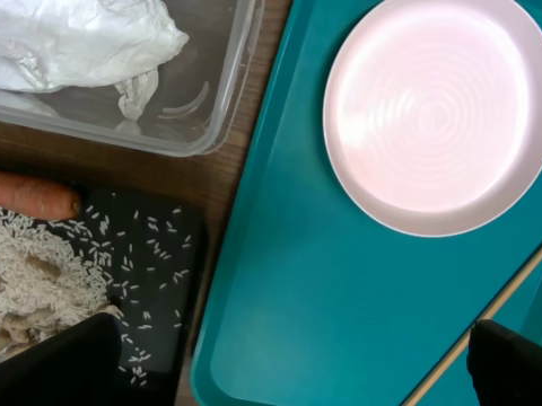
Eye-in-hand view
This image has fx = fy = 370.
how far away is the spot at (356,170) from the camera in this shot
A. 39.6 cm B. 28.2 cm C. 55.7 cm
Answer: B.
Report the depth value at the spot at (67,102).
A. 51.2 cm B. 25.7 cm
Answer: B.
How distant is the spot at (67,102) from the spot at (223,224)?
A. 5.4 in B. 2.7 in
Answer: A.
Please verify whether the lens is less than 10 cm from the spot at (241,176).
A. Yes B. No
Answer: B.
